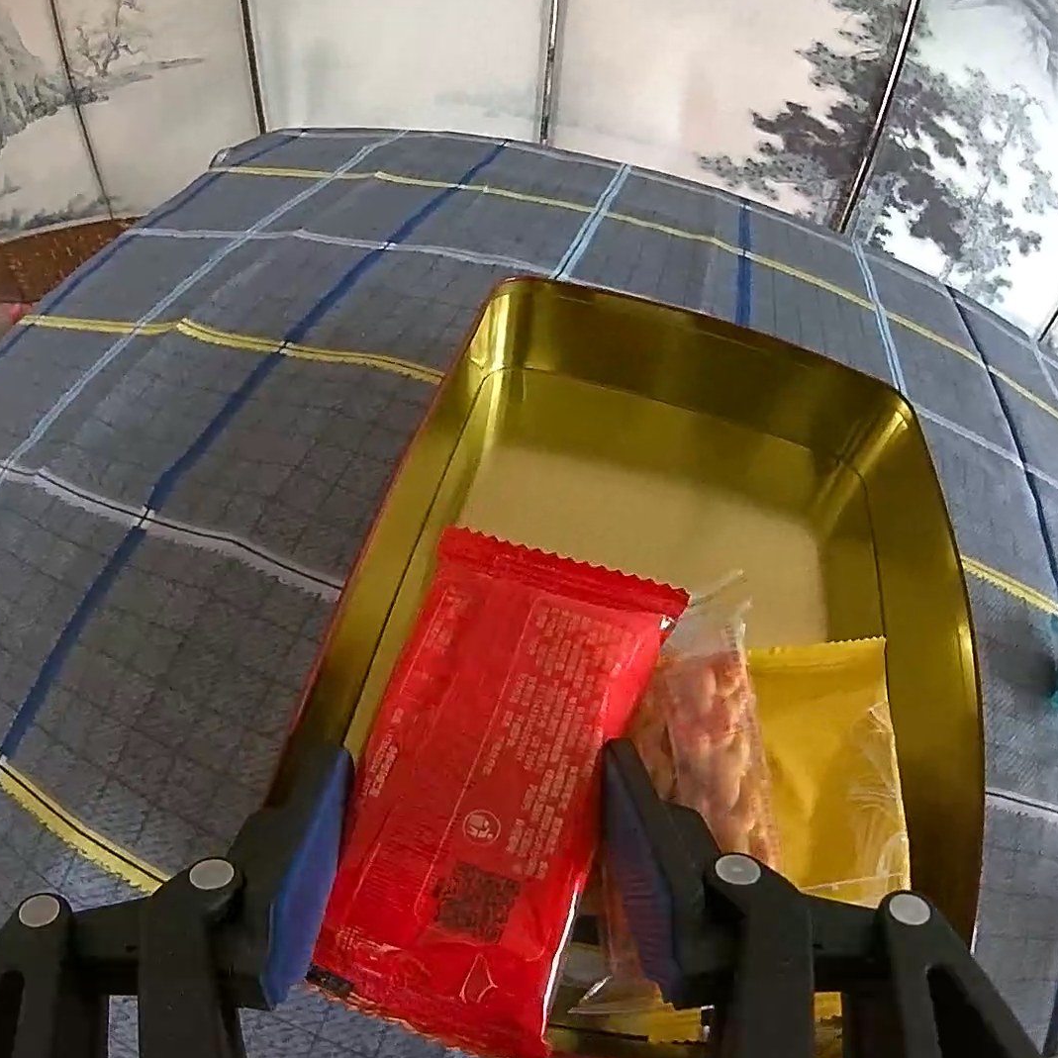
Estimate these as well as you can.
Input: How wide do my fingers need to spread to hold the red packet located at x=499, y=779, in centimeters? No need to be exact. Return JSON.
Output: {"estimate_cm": 5}
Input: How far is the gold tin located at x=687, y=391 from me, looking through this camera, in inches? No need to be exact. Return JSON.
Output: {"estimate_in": 9}
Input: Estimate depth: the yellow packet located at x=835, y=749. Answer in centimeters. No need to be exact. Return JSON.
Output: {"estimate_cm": 13}
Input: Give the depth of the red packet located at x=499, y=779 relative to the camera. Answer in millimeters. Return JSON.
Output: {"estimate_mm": 111}
